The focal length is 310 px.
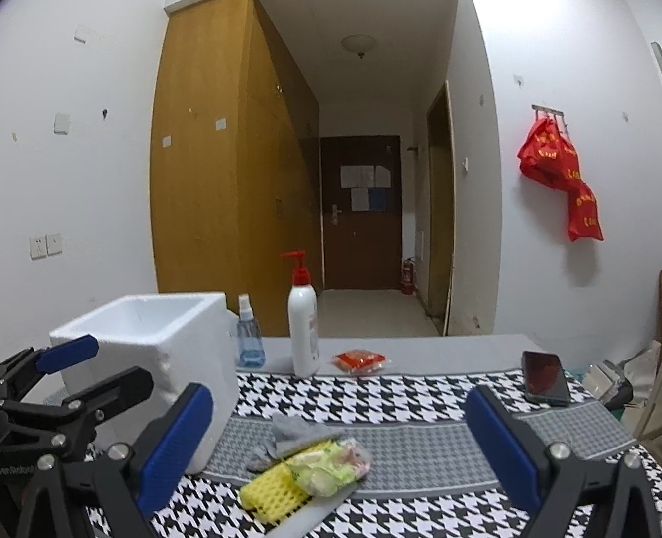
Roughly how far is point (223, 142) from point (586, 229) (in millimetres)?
1880

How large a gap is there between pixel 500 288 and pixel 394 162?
9.462 feet

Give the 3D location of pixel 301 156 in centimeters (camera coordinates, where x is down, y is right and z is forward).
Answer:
(-112.1, -29.3, 288.8)

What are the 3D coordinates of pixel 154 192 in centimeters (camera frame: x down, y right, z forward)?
(-47.3, -103.2, 153.7)

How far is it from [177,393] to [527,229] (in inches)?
58.12

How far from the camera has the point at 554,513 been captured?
0.118ft

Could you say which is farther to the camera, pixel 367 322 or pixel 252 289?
pixel 367 322

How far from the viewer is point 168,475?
6.4 centimetres

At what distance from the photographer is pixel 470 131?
154.3 cm

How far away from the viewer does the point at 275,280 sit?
213.3cm

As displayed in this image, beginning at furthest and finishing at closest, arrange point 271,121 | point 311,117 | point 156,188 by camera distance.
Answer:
point 311,117, point 271,121, point 156,188

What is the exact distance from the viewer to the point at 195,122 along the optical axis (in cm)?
143.9

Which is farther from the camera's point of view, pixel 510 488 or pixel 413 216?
pixel 413 216

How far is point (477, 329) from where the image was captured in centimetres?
154.6

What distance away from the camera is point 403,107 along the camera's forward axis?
3600 millimetres

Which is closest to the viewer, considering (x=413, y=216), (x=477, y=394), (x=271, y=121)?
(x=477, y=394)

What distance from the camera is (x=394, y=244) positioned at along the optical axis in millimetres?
3942

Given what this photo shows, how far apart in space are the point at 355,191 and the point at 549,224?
291.5 centimetres

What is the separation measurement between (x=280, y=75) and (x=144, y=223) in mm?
1546

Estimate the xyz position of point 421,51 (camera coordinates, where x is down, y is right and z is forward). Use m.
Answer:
(-2.035, 0.806, 2.202)

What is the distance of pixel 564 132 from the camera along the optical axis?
1088 mm

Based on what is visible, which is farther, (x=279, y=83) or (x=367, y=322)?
(x=367, y=322)

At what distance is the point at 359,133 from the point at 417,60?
1452mm
